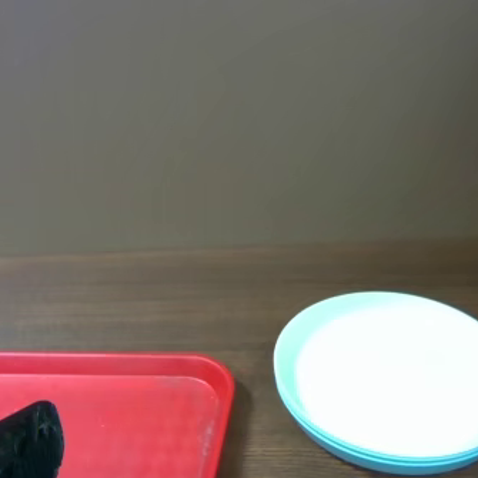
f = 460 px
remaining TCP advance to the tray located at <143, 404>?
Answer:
Roughly 21 centimetres ahead of the tips.
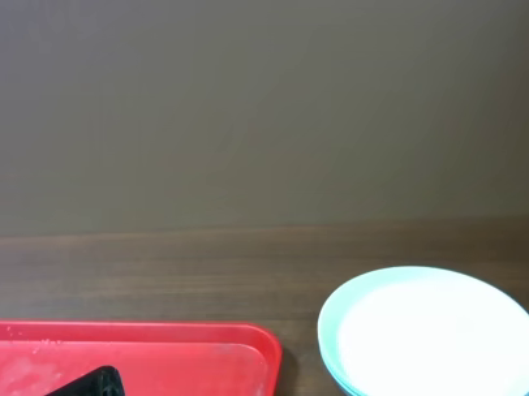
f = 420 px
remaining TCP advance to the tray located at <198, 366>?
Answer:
Roughly 21 centimetres ahead of the tips.
